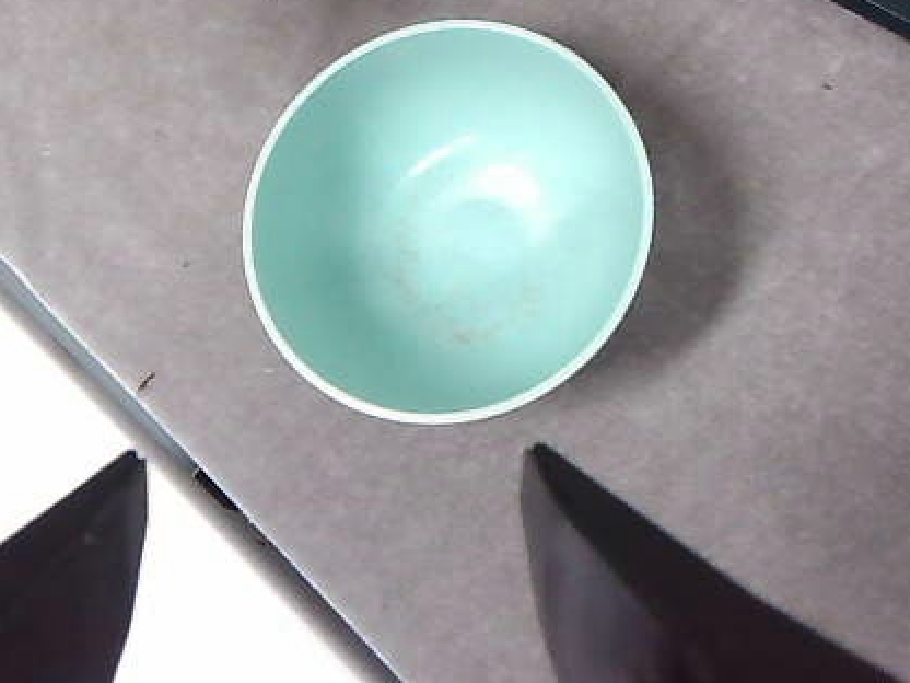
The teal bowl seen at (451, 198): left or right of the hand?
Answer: right
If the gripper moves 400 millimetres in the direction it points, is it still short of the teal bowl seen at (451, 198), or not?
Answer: no
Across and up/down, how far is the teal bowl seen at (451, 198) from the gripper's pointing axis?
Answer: right by 41 millimetres, then down by 35 millimetres
